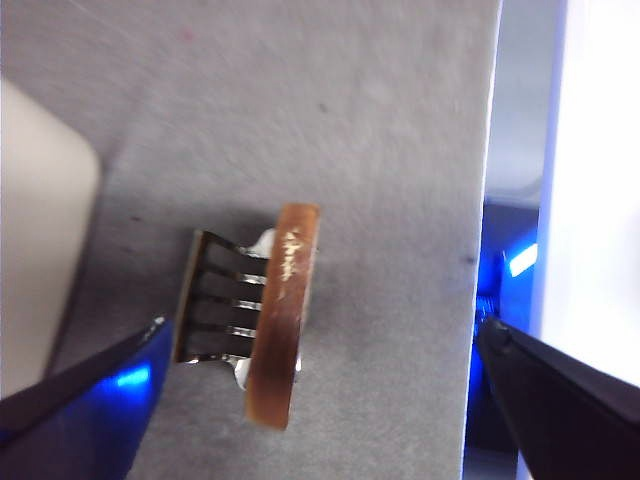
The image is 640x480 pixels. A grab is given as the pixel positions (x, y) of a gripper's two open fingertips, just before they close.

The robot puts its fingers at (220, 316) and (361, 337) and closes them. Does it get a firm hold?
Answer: Yes

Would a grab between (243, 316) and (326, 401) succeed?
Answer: Yes

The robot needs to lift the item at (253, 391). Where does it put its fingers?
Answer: [[249, 303], [335, 316]]

